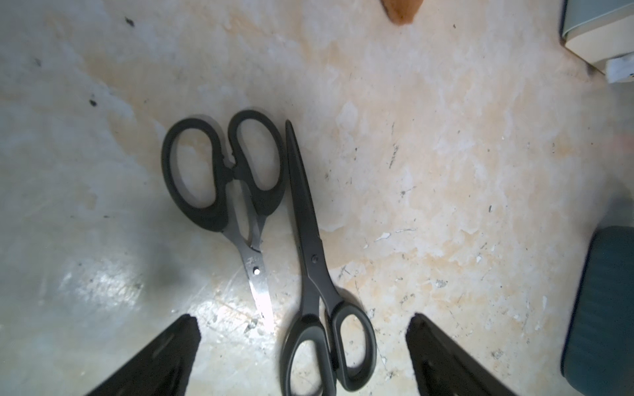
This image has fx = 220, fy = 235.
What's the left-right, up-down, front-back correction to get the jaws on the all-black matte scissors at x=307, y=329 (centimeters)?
left 0.1, down 3.6, forward 2.2
